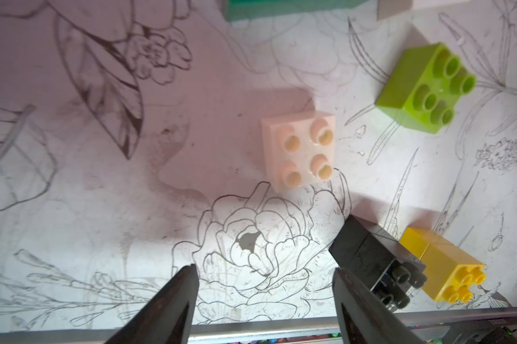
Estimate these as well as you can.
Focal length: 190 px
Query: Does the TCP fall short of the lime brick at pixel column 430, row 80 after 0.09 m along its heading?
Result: no
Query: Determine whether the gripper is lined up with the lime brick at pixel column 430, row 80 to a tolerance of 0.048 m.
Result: no
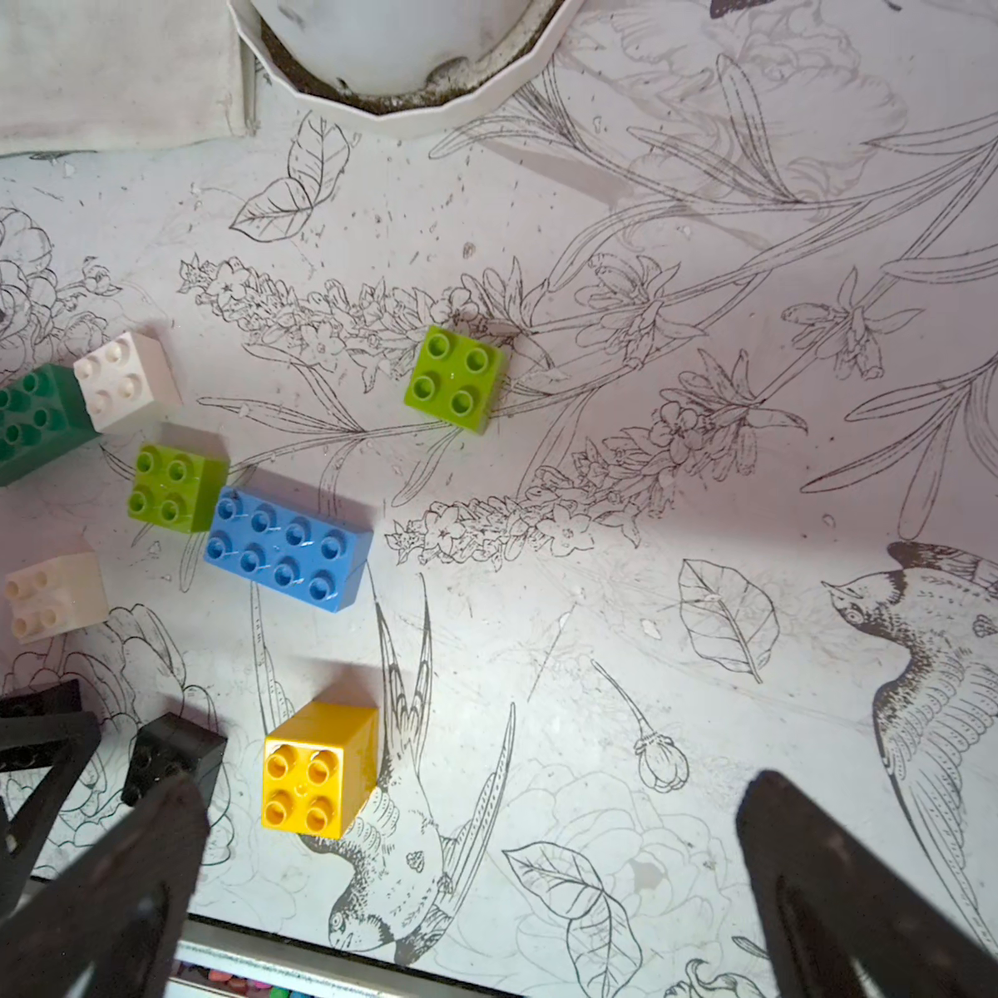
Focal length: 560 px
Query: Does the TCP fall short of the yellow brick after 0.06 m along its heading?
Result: yes
